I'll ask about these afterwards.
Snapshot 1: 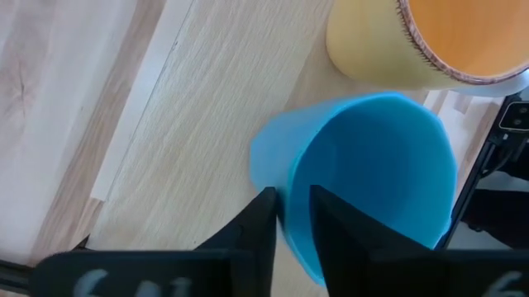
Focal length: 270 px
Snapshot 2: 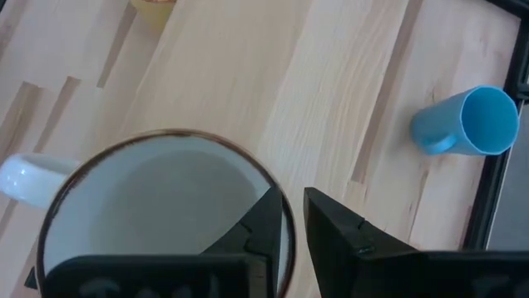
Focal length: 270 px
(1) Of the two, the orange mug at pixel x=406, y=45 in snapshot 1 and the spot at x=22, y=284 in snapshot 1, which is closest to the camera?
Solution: orange mug at pixel x=406, y=45 in snapshot 1
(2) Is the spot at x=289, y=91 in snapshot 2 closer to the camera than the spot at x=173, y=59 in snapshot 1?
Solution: No
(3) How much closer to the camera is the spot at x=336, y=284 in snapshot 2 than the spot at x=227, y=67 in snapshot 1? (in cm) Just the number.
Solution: 12.5
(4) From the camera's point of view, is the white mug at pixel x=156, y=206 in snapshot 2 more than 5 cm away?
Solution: Yes
